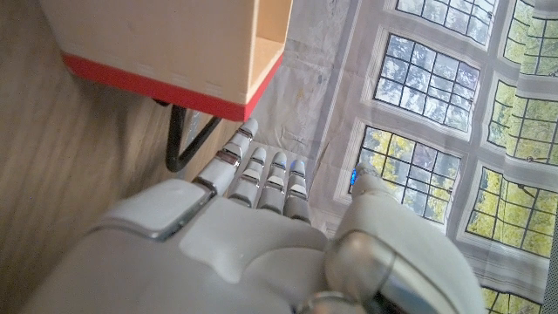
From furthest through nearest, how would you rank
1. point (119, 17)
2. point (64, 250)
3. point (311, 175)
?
1. point (311, 175)
2. point (64, 250)
3. point (119, 17)

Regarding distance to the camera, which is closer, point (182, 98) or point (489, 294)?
point (182, 98)

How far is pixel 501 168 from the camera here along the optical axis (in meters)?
0.533

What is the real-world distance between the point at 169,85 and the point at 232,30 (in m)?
0.044

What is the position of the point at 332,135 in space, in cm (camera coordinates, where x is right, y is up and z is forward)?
(12.8, 6.7, 49.3)

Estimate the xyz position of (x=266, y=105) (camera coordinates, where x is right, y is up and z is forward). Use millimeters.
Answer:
(-42, 140, 507)

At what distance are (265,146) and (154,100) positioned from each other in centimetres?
34.8

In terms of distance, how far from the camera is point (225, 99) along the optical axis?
98mm

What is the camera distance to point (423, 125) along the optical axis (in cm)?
50.5

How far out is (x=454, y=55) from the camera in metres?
0.520

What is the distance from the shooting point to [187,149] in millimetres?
163

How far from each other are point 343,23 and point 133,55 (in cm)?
56.5

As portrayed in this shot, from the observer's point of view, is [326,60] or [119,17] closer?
[119,17]

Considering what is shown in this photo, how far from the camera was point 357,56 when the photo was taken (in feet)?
1.659

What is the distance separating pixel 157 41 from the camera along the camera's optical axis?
8.7 cm

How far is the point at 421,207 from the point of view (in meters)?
0.499

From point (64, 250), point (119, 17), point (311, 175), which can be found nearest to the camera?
point (119, 17)

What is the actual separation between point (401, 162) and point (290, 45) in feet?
1.326

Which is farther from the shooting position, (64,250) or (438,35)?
(438,35)

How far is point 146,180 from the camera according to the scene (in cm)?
17.1

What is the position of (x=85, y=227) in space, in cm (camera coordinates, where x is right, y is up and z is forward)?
(-12.6, -3.7, 12.3)

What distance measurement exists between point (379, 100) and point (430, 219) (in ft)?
1.027

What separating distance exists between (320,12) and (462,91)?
0.428 metres
